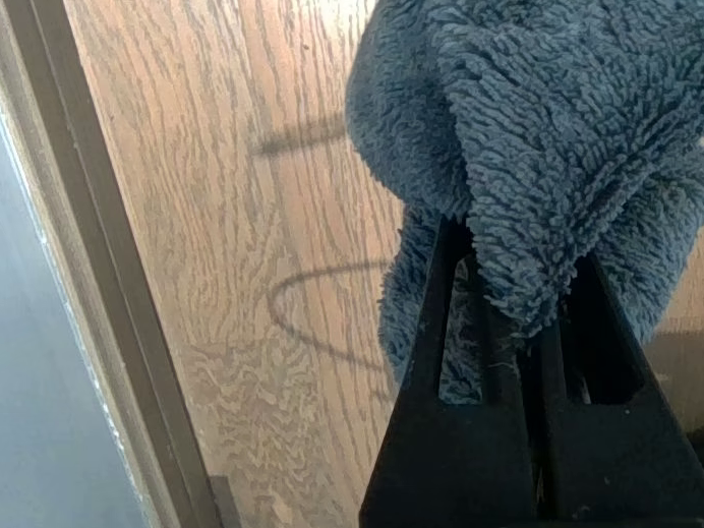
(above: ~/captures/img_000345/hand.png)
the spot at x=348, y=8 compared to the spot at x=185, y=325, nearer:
the spot at x=348, y=8
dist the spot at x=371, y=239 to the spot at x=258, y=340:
135 mm
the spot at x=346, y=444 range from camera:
607 mm
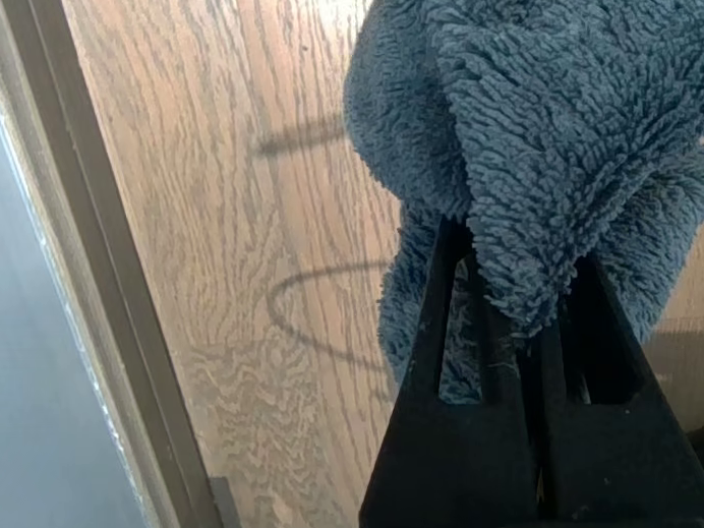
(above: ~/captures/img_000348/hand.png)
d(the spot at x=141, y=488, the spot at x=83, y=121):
290 mm
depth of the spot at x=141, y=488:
565 mm
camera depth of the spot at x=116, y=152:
512 mm
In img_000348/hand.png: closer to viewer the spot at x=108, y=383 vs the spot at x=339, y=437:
the spot at x=108, y=383
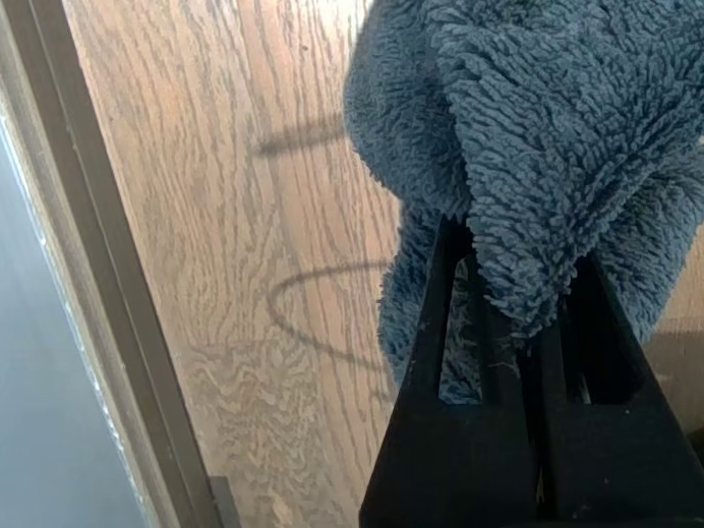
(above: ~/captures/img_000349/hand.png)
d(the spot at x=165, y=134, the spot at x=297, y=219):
112 mm
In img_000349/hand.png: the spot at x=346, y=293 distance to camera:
539 mm
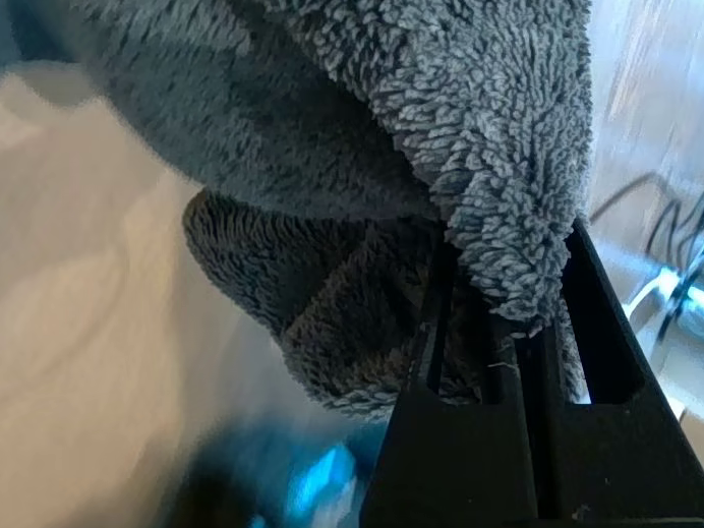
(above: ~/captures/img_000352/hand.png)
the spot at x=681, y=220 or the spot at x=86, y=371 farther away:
the spot at x=681, y=220
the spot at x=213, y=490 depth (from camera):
437 mm
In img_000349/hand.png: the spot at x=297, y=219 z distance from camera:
516 mm
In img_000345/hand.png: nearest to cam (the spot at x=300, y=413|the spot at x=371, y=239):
the spot at x=371, y=239
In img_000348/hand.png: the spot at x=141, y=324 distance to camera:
549 mm
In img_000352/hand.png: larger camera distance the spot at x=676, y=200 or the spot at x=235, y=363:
the spot at x=676, y=200
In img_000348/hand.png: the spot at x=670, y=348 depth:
518 mm
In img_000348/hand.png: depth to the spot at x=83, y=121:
488 mm
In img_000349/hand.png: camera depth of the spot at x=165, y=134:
501 mm
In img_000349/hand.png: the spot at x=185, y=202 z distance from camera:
523 mm
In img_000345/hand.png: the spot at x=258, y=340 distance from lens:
570 mm
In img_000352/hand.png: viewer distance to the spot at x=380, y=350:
132 mm
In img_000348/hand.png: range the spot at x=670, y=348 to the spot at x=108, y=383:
439 mm
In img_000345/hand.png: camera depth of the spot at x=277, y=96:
476 mm
